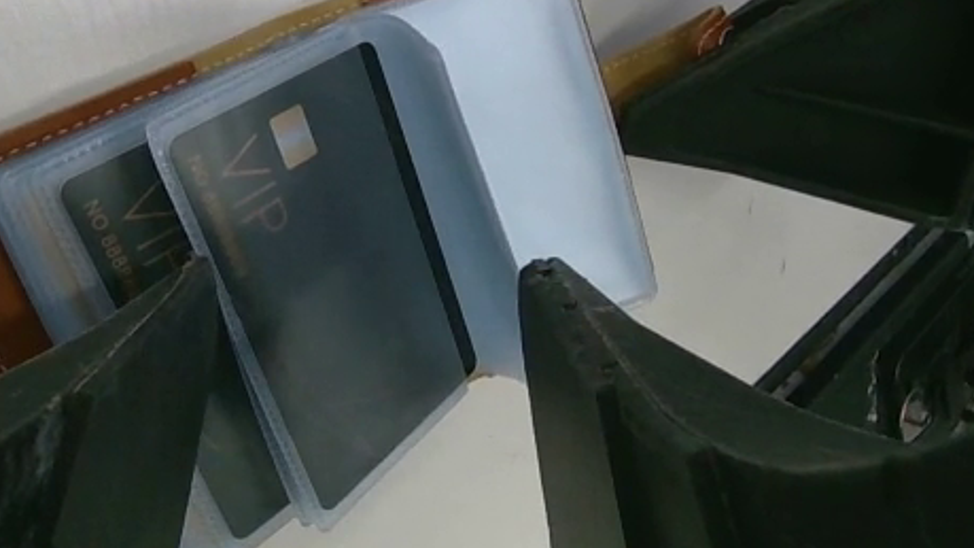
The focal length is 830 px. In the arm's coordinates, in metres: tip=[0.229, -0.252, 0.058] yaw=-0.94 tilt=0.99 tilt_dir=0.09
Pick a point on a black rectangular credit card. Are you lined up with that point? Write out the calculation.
Black rectangular credit card: pixel (338, 260)
Going straight down, the gripper lands at: (309, 259)
Offset right in the image ~ 0.007 m
Offset up in the image ~ -0.002 m
Image right, in the arm's axes = (cos(yaw), sin(yaw)) = (cos(-0.94), sin(-0.94)) = (0.590, -0.808)
Image up, in the arm's axes = (-sin(yaw), cos(yaw)) = (0.808, 0.590)
Move = offset right * image right + offset up * image up = 0.007 * (0.590, -0.808) + (-0.002) * (0.808, 0.590) = (0.003, -0.007) m
Goal = tip + move = (0.229, -0.252) + (0.003, -0.007) = (0.232, -0.259) m
Length of the move = sqrt(0.003**2 + (-0.007)**2) = 0.008 m
Lined up (within 0.02 m)? 0.008 < 0.02, so yes
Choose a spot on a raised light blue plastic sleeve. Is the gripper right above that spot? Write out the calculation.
Raised light blue plastic sleeve: pixel (550, 109)
Going straight down, the gripper lands at: (309, 259)
Offset right in the image ~ 0.064 m
Offset up in the image ~ 0.030 m
Image right, in the arm's axes = (cos(yaw), sin(yaw)) = (cos(-0.94), sin(-0.94)) = (0.590, -0.808)
Image up, in the arm's axes = (-sin(yaw), cos(yaw)) = (0.808, 0.590)
Move = offset right * image right + offset up * image up = 0.064 * (0.590, -0.808) + 0.030 * (0.808, 0.590) = (0.062, -0.034) m
Goal = tip + move = (0.229, -0.252) + (0.062, -0.034) = (0.291, -0.286) m
Length of the move = sqrt(0.062**2 + (-0.034)**2) = 0.071 m
Lined up (within 0.02 m)? 0.071 >= 0.02, so no
